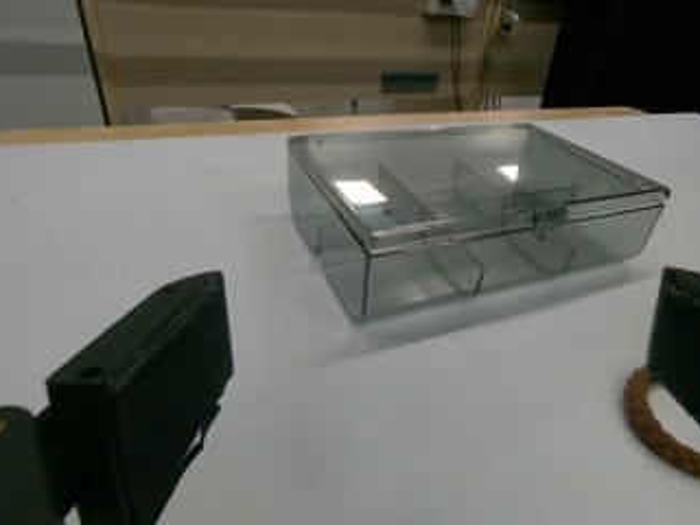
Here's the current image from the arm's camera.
Question: If an object at the centre and the lid were listed from left to right, would the lid be listed after or before the centre object?
Answer: After.

Question: Could the gripper sweep through the whole right half of the photo and hit the lid?
Answer: Yes.

